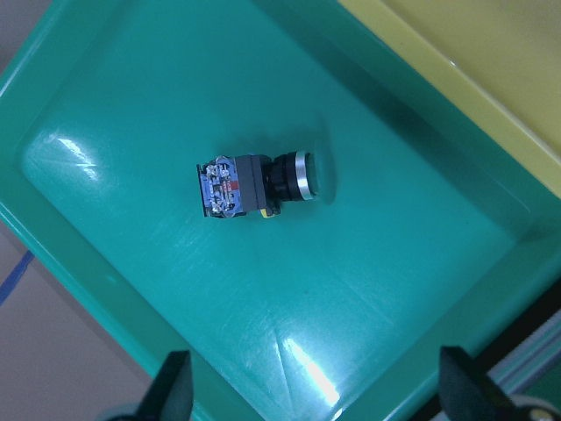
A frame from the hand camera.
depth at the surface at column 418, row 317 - 25 centimetres.
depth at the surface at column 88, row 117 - 28 centimetres.
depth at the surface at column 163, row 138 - 27 centimetres.
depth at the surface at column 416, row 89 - 23 centimetres.
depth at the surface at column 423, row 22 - 24 centimetres.
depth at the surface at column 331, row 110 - 25 centimetres.
